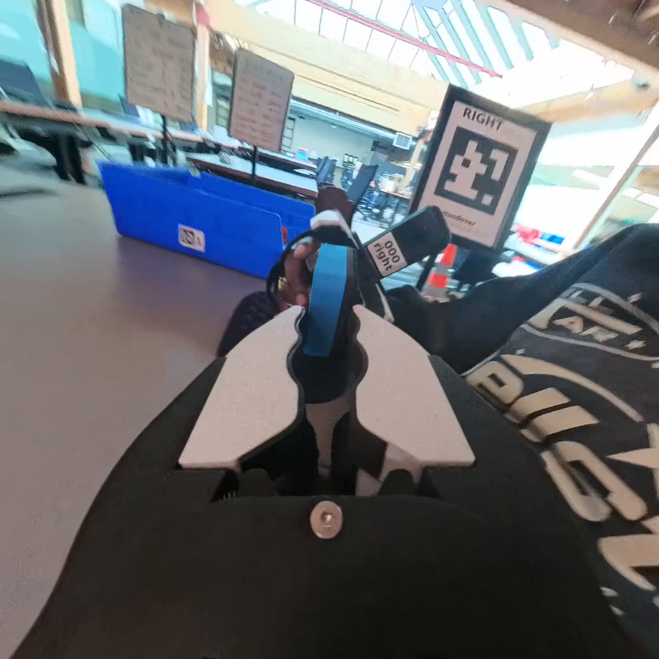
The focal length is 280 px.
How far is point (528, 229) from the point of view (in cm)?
450.6

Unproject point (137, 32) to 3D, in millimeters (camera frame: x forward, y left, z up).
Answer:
(1061, 738, 1141)

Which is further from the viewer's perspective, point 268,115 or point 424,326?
point 268,115

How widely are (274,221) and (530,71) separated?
6.749 meters

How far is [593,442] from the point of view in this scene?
0.206 m

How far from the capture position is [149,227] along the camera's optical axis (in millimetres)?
429

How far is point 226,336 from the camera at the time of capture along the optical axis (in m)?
0.259

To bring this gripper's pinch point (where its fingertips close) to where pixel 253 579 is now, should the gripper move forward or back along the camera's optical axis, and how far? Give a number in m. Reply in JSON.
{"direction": "back", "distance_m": 0.101}

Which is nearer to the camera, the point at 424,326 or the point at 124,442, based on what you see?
the point at 124,442

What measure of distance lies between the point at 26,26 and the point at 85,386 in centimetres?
640.4

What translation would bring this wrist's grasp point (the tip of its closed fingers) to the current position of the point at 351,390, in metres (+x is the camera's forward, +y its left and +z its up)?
(0.121, -0.021, -0.068)

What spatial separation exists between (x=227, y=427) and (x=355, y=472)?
5.90 inches

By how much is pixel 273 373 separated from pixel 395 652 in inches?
2.51

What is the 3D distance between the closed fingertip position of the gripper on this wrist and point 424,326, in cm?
29.7

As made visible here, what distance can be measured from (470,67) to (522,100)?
3.550ft

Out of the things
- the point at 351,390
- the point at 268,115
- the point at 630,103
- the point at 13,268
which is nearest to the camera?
the point at 351,390

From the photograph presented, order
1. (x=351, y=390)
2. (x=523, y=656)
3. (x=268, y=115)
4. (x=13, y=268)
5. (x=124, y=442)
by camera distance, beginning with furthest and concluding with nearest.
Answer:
(x=268, y=115) → (x=13, y=268) → (x=351, y=390) → (x=124, y=442) → (x=523, y=656)

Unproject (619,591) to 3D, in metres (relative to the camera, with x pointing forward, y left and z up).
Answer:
(0.163, -0.171, -0.155)

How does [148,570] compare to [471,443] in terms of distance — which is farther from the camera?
[471,443]

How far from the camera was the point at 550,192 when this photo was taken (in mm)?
4587

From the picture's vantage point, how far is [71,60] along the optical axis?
3.159m

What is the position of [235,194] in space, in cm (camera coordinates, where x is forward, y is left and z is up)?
(57.2, 19.4, 28.0)

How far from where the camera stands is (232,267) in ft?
1.446

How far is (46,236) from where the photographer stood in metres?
0.380

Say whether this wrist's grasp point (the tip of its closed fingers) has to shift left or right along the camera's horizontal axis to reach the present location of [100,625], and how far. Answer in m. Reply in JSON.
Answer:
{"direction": "left", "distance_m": 0.031}

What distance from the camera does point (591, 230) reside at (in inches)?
158.80

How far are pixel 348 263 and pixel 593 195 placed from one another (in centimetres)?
578.2
